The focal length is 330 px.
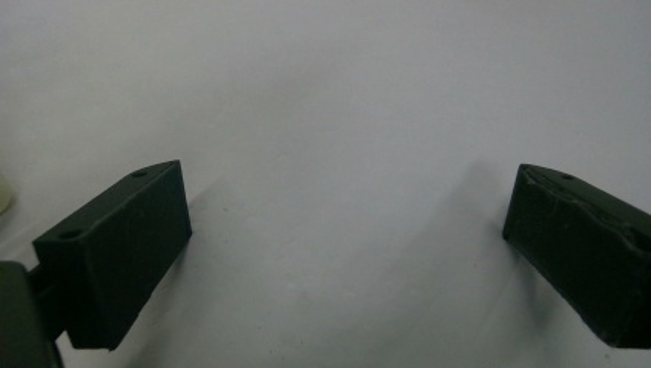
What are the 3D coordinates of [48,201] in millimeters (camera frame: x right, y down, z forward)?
(-83, 5, 99)

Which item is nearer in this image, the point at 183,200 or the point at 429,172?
the point at 183,200

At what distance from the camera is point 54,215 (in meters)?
0.10

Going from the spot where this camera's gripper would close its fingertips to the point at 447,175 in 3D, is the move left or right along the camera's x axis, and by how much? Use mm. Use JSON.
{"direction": "right", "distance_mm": 29}

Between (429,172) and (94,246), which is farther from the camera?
(429,172)

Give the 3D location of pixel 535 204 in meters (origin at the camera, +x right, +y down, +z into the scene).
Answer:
(0.049, 0.005, 0.078)

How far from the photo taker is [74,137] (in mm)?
108

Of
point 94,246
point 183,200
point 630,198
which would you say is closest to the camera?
point 94,246

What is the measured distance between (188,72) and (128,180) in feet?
0.20

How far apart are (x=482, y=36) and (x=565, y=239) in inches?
3.81

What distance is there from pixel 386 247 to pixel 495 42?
9.7cm

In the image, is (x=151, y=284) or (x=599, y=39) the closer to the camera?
(x=151, y=284)

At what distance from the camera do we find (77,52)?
0.12 m

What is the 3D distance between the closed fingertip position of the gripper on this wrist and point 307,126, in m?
0.03

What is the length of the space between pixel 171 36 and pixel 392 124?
91 millimetres

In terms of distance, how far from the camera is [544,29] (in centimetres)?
13.6

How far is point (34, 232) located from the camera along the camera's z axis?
9.5 centimetres

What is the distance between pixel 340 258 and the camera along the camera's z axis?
9.4 centimetres

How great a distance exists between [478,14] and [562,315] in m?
0.12

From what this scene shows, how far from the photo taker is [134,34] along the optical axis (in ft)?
0.42

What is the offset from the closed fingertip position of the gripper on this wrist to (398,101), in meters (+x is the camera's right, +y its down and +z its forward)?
(0.016, -0.031, 0.006)

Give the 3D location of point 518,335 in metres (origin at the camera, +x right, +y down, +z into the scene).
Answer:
(0.051, 0.040, 0.087)

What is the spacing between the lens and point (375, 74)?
4.83 inches

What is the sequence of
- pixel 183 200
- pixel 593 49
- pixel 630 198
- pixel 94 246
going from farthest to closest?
1. pixel 593 49
2. pixel 630 198
3. pixel 183 200
4. pixel 94 246

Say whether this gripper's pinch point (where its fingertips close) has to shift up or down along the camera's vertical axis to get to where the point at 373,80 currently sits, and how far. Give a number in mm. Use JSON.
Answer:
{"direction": "up", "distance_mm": 40}

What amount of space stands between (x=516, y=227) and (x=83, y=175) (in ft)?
0.41

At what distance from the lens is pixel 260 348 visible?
0.276 ft
